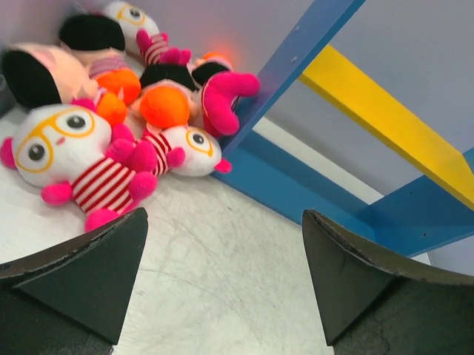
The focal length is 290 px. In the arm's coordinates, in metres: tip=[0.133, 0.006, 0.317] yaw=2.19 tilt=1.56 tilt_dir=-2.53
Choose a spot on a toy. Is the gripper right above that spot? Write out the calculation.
Toy: pixel (61, 151)
Spot straight below the gripper: (99, 325)
Error right in the picture: about -0.114 m
Error up in the picture: about 0.173 m
Picture right, in the arm's axes = (cos(yaw), sin(yaw)) = (cos(2.19), sin(2.19)) = (-0.580, 0.814)
Picture up, in the arm's axes = (-sin(yaw), cos(yaw)) = (-0.814, -0.580)
Move = error right * picture right + error up * picture up = -0.114 * (-0.580, 0.814) + 0.173 * (-0.814, -0.580) = (-0.075, -0.193) m
New position = tip + move = (0.133, 0.006) + (-0.075, -0.193) = (0.058, -0.187) m
Length of the move = sqrt((-0.075)^2 + (-0.193)^2) = 0.207 m
Lined up (within 0.02 m)? 0.207 >= 0.02, so no
